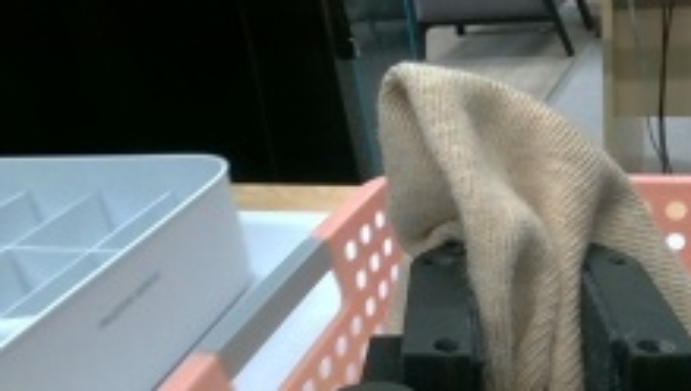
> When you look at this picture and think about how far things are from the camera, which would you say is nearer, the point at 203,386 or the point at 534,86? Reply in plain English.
In this photo, of the point at 203,386 and the point at 534,86, the one closer to the camera is the point at 203,386.
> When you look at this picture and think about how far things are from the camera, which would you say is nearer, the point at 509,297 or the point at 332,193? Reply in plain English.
In this photo, of the point at 509,297 and the point at 332,193, the one closer to the camera is the point at 509,297.
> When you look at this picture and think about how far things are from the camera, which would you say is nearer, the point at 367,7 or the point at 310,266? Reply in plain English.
In this photo, of the point at 367,7 and the point at 310,266, the one closer to the camera is the point at 310,266.
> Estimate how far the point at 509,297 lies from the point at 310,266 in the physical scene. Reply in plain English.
A straight line from the point at 310,266 to the point at 509,297 would be 7.9 inches long.
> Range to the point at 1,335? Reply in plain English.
By my estimate, the point at 1,335 is 12.4 inches from the camera.
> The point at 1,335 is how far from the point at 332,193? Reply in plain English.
The distance from the point at 332,193 to the point at 1,335 is 12.6 inches.
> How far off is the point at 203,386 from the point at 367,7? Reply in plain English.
Taking depth into account, the point at 367,7 and the point at 203,386 are 64.7 inches apart.
